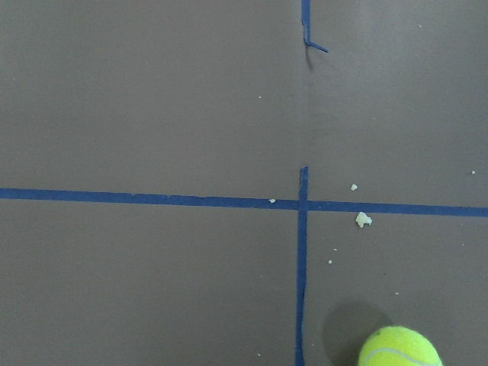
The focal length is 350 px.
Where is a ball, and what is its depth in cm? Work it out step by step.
Pixel: (393, 346)
Endpoints: (363, 345), (432, 345)
Apparent size = 432 - 363 = 69 px
Real size: about 5.7 cm
Distance = focal length * real size / apparent size = 350 * 5.7 / 69 = 28.9 cm
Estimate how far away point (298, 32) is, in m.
0.386
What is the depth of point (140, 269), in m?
0.333
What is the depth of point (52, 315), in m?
0.320
